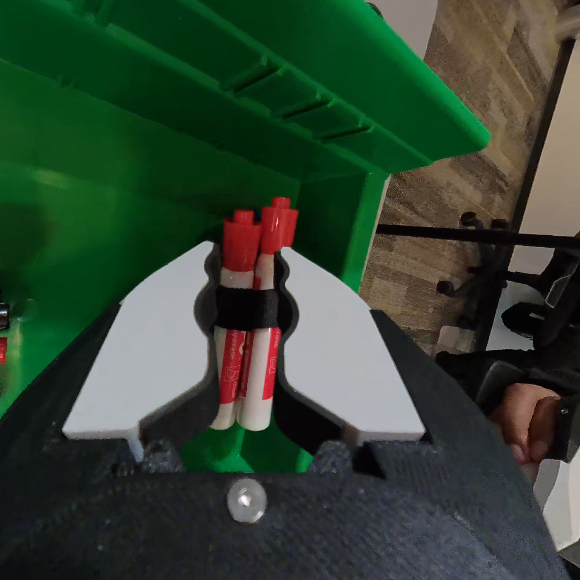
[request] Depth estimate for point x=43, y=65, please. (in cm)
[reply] Approx. 10.5 centimeters.
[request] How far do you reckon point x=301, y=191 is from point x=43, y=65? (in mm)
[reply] Approx. 139 millimeters.
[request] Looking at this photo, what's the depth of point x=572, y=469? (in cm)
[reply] Approx. 23.2 centimeters.
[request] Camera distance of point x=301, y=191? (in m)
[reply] Approx. 0.206 meters.
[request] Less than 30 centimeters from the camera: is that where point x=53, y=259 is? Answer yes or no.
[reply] Yes.
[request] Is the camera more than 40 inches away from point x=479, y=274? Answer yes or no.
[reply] Yes.
